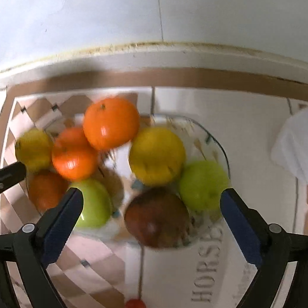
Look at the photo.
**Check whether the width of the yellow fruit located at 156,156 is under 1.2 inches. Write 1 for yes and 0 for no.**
0

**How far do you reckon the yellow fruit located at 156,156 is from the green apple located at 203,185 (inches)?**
2.0 inches

